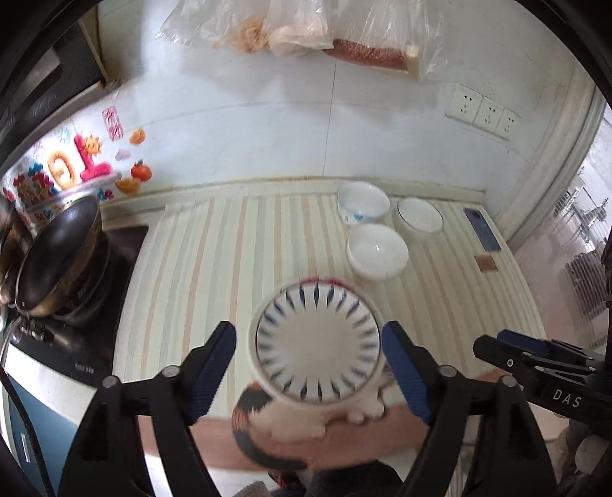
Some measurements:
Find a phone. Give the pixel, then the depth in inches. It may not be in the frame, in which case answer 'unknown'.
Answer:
(x=479, y=229), 21.8 inches
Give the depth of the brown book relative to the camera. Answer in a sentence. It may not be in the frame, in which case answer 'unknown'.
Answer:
unknown
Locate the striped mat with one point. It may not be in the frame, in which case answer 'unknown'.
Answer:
(x=229, y=267)
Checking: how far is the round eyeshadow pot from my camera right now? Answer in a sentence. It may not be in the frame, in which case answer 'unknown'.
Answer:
unknown
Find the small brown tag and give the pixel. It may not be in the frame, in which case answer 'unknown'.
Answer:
(x=485, y=263)
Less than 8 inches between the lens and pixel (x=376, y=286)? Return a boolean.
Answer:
False
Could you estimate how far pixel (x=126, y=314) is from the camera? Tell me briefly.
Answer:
About 13.9 inches from the camera.
